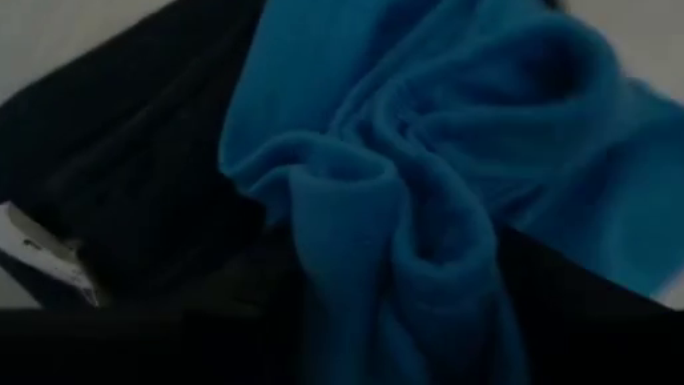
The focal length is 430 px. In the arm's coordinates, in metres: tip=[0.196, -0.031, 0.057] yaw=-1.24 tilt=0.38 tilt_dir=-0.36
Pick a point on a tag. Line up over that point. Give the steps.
Tag: pixel (3, 225)
Spot straight below the gripper: (394, 226)
Error right in the picture: about -0.114 m
Error up in the picture: about -0.005 m
Picture right, in the arm's axes = (cos(yaw), sin(yaw)) = (cos(-1.24), sin(-1.24)) = (0.325, -0.946)
Picture up, in the arm's axes = (-sin(yaw), cos(yaw)) = (0.946, 0.325)
Move = error right * picture right + error up * picture up = -0.114 * (0.325, -0.946) + (-0.005) * (0.946, 0.325) = (-0.042, 0.106) m
New position = tip + move = (0.196, -0.031) + (-0.042, 0.106) = (0.154, 0.075) m
Length of the move = sqrt((-0.042)^2 + 0.106^2) = 0.114 m
Lined up to begin with (within 0.02 m)? 0.114 >= 0.02, so no
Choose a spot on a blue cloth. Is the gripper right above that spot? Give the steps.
Blue cloth: pixel (441, 119)
Spot straight below the gripper: (394, 226)
Error right in the picture: about 0.014 m
Error up in the picture: about 0.027 m
Picture right, in the arm's axes = (cos(yaw), sin(yaw)) = (cos(-1.24), sin(-1.24)) = (0.325, -0.946)
Picture up, in the arm's axes = (-sin(yaw), cos(yaw)) = (0.946, 0.325)
Move = error right * picture right + error up * picture up = 0.014 * (0.325, -0.946) + 0.027 * (0.946, 0.325) = (0.030, -0.004) m
New position = tip + move = (0.196, -0.031) + (0.030, -0.004) = (0.226, -0.035) m
Length of the move = sqrt(0.030^2 + (-0.004)^2) = 0.030 m
Lined up (within 0.02 m)? 0.030 >= 0.02, so no
